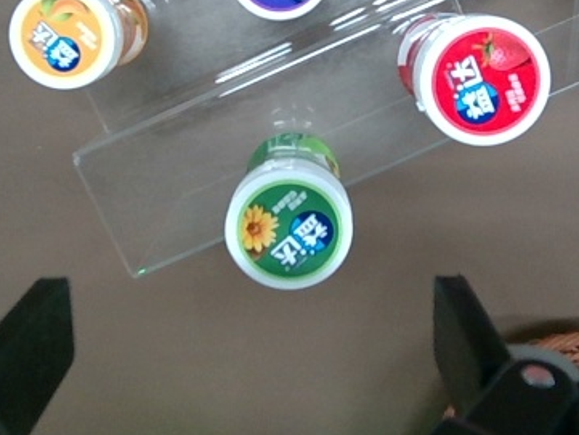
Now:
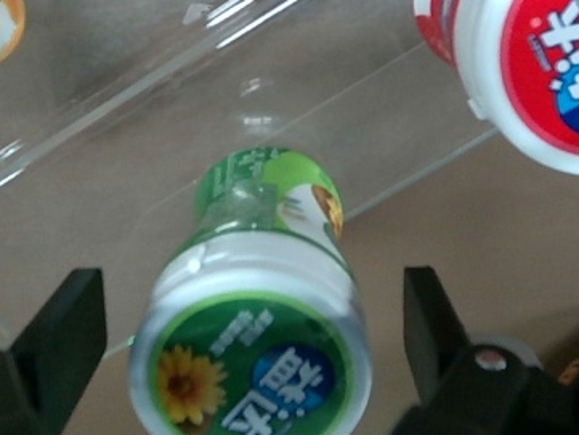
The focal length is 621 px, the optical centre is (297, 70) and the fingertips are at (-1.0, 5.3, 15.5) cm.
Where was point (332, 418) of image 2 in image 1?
[328, 258]
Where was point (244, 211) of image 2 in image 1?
[292, 151]
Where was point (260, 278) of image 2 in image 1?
[303, 175]
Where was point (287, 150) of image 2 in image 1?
[310, 137]
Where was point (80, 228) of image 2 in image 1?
[174, 171]
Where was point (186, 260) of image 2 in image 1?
[264, 166]
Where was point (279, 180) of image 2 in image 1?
[308, 148]
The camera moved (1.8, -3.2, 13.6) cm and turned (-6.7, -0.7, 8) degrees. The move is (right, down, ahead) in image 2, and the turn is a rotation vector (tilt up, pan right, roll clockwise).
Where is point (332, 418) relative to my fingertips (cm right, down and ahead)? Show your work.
Match in image 1: (328, 258)
Lens distortion: small
With the camera's turn undone = (328, 258) rotated by (6.7, 0.7, -8) degrees = (355, 175)
Shift in y = 175 − 418 = -243 px
Pixels from centre = 175 − 70 = 105 px
Depth = (focal length × move down − pixels from centre × move ahead) / shift = (621 × (-3.2) − 105 × 13.6) / (-243) = (-1987.2 − 1428) / (-243) = -3415.2 / (-243) = 14.1 cm
Right of the camera = (x − centre x) × depth / focal length = (332 − 297) × 14.1 / 621 = 0.8 cm
Down from the camera = (y − centre y) × depth / focal length = (418 − 70) × 14.1 / 621 = 7.9 cm
Offset = (right, down, depth) − fingertips = (0.8, 7.9, 14.1) − (-1.0, 5.3, 15.5) = (1.8, 2.6, -1.4) cm
Would closing now pinch that exact spot? no
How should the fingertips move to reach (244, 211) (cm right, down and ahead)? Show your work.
Match in image 1: (292, 151)
Lens distortion: small
With the camera's turn undone = (292, 151) rotated by (6.7, 0.7, -8) degrees = (306, 78)
Shift in y = 78 − 211 = -133 px
Pixels from centre = 78 − 70 = 8 px
Depth = (focal length × move down − pixels from centre × move ahead) / shift = (621 × (-3.2) − 8 × 13.6) / (-133) = (-1987.2 − 108.8) / (-133) = -2096 / (-133) = 15.8 cm
Right of the camera = (x − centre x) × depth / focal length = (244 − 297) × 15.8 / 621 = -1.3 cm
Down from the camera = (y − centre y) × depth / focal length = (211 − 70) × 15.8 / 621 = 3.6 cm
Offset = (right, down, depth) − fingertips = (-1.3, 3.6, 15.8) − (-1.0, 5.3, 15.5) = (-0.3, -1.7, 0.3) cm
Would closing now pinch that exact spot? maybe
